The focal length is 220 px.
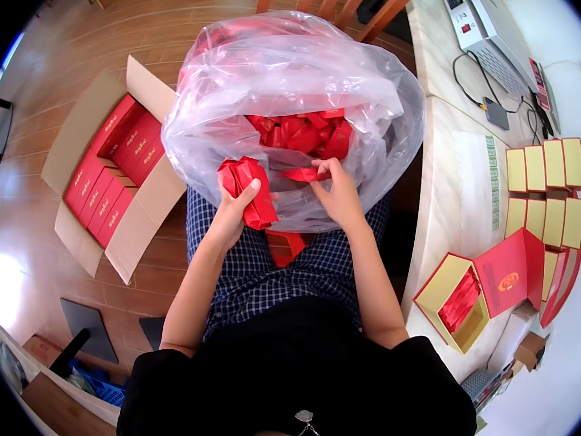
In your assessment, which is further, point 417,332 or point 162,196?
point 162,196

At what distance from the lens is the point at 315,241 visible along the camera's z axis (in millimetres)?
544

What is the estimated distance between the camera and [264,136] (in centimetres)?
50.4

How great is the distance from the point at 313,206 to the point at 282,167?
143mm

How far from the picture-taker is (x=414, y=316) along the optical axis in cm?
35.9

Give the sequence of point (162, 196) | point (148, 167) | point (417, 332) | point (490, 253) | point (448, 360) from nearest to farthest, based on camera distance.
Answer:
point (490, 253) < point (417, 332) < point (448, 360) < point (162, 196) < point (148, 167)

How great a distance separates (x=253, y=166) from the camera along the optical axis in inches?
13.83

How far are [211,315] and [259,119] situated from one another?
1.359ft

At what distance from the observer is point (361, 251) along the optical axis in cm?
35.4

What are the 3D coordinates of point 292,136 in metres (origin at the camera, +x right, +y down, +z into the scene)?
(0.004, -0.190, 0.499)

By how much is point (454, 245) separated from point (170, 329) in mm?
543

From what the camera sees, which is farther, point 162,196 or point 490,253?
point 162,196

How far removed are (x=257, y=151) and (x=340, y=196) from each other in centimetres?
19.0

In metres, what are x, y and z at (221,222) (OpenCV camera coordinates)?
(-0.103, 0.006, 0.324)

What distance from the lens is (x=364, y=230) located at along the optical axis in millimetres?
357

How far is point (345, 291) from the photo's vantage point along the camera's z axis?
0.446 metres

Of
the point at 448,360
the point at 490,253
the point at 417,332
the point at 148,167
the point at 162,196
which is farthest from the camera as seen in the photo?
the point at 148,167

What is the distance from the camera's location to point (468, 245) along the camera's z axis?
36.9 centimetres

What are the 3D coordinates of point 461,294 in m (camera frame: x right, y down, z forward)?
(0.313, 0.143, 0.307)

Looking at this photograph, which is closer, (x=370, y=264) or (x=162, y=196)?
(x=370, y=264)

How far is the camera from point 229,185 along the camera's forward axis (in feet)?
1.120

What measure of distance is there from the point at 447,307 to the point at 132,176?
1079 millimetres

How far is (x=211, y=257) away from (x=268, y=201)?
0.133m
